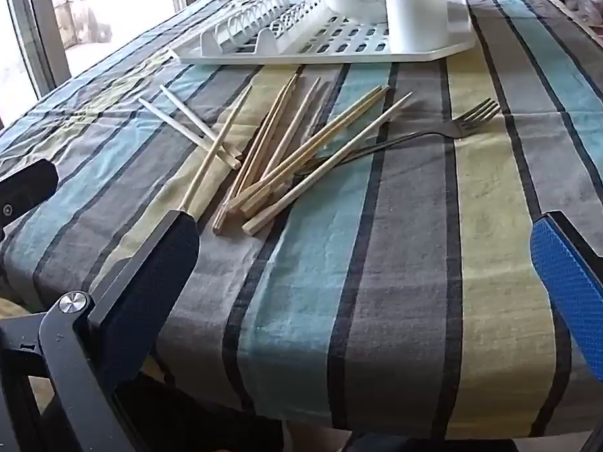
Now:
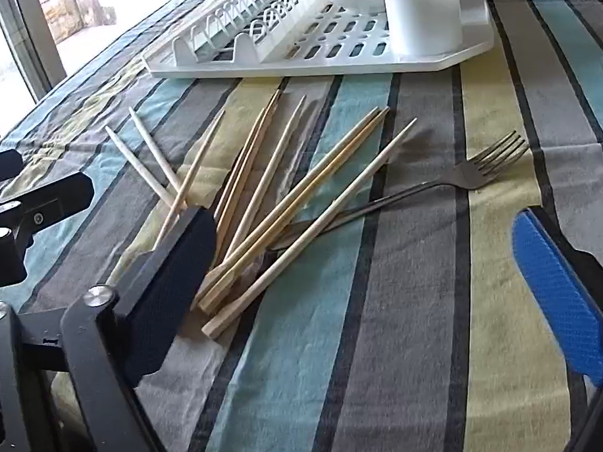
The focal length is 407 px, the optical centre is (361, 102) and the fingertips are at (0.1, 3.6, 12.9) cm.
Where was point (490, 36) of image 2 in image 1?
[472, 39]
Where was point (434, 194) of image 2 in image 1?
[427, 139]
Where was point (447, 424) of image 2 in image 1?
[448, 285]
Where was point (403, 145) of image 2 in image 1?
[402, 110]
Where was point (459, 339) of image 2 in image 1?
[452, 230]
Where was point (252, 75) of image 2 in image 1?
[273, 63]
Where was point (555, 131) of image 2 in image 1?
[523, 104]
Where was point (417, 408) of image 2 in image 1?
[422, 274]
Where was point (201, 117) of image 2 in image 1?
[229, 92]
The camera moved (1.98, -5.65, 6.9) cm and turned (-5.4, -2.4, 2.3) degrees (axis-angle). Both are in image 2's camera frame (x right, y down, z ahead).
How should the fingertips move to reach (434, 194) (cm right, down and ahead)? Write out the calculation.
Same point in image 1: (427, 139)
Lens distortion: small
Without the rotation = (427, 139) rotated by (5.4, 2.4, -2.3) degrees = (445, 98)
Shift in y = 98 - 194 = -96 px
Pixels from centre = 98 - 102 = -4 px
Depth = (focal length * move down - pixels from centre * move ahead) / shift = (407 * (-5.65) - (-4) * 6.9) / (-96) = (-2299.55 - (-27.6)) / (-96) = -2271.95 / (-96) = 23.7 cm
Right of the camera: about 4.4 cm
Down from the camera: about 5.5 cm
Offset = (right, down, depth) - fingertips = (4.4, 5.5, 23.7) - (0.1, 3.6, 12.9) = (4.3, 1.9, 10.8) cm
Between the fingers? no
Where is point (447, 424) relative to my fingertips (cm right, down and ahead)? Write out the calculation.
Same point in image 1: (448, 285)
Lens distortion: too large to triangulate
Depth by eye: about 12.0 cm
Right of the camera: about 3.4 cm
Down from the camera: about 12.8 cm
Offset = (right, down, depth) - fingertips = (3.4, 12.8, 12.0) - (0.1, 3.6, 12.9) = (3.3, 9.2, -0.9) cm
Between the fingers? no
